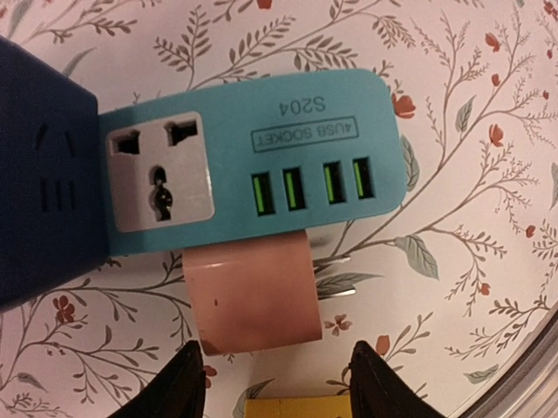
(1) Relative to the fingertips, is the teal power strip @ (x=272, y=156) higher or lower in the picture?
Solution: Higher
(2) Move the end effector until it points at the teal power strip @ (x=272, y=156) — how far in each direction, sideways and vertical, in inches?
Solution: Left 0.1 in, then up 2.5 in
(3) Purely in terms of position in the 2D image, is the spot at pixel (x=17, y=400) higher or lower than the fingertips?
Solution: Lower
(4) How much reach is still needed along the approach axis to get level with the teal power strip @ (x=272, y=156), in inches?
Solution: About 0.9 in
